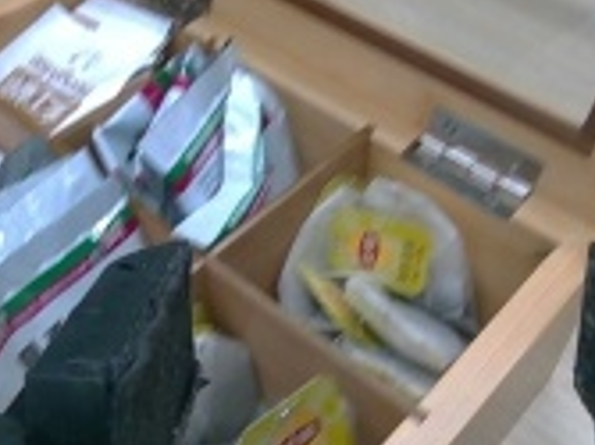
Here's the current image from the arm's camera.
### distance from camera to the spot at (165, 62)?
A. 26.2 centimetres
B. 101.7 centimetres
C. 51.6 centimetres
A

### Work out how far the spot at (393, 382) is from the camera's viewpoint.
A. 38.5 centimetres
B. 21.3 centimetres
B

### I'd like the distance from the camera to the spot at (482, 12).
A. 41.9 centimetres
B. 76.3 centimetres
A

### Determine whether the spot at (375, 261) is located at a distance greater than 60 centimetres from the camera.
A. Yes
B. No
B

